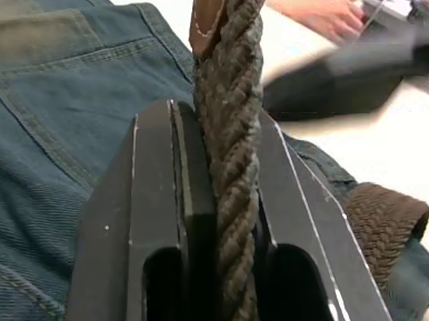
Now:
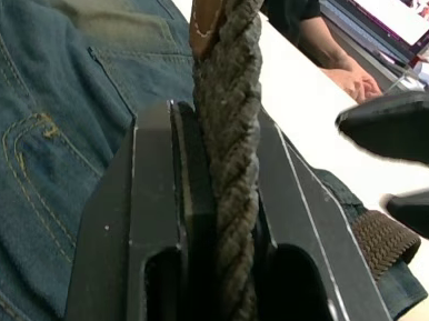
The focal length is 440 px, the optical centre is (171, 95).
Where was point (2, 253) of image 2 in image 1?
out of view
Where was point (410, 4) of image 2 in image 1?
out of view
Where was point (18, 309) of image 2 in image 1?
out of view
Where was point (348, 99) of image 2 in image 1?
[326, 43]
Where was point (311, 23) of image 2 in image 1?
out of view
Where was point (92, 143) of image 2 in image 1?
out of view
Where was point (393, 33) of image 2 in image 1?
out of view
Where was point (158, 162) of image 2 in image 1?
on the gripper
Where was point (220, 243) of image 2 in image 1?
on the gripper
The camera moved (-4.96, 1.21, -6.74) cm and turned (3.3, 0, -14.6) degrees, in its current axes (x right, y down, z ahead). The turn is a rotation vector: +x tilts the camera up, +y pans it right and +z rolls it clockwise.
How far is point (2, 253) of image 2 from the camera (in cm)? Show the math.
Match in image 1: out of view, so can't triangulate
Depth ≈ 17.5 cm
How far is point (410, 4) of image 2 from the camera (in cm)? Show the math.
Match in image 1: out of view, so can't triangulate
Depth ≈ 137.6 cm
